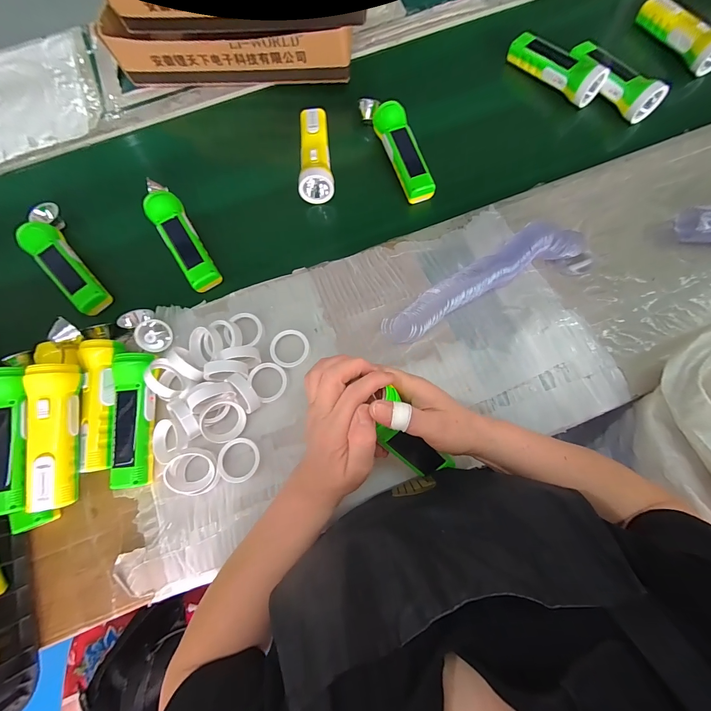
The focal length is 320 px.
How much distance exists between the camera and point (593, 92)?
482mm

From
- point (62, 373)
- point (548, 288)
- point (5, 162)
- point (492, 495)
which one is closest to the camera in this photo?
point (492, 495)

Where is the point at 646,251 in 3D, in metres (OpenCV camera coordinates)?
(0.421, -0.150, 0.464)

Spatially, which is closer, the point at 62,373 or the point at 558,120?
the point at 62,373

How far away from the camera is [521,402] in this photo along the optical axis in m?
0.418

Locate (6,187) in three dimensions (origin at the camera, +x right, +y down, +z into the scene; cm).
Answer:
(-55.0, -26.5, 50.5)

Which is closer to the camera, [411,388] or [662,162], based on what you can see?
[411,388]

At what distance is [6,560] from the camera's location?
37.2 centimetres

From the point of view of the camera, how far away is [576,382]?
0.423m

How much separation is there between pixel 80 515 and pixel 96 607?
0.344ft

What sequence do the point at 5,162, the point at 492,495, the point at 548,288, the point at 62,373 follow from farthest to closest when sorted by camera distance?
the point at 5,162, the point at 548,288, the point at 62,373, the point at 492,495

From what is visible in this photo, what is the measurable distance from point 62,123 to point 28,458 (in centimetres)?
54.5

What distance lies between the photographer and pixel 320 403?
28.3 cm

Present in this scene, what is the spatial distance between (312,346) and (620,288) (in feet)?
1.431

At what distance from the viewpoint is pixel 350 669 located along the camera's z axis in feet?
0.593

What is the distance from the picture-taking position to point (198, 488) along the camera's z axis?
0.390m

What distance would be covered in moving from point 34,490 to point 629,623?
52.6 centimetres

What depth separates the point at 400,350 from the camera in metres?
0.444

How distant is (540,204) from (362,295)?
29.5cm

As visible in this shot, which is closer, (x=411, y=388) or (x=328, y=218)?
(x=411, y=388)

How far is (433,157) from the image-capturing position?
2.258 ft

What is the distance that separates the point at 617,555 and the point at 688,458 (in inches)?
10.11

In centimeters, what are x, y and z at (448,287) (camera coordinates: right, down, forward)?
(13.0, -9.5, 45.0)
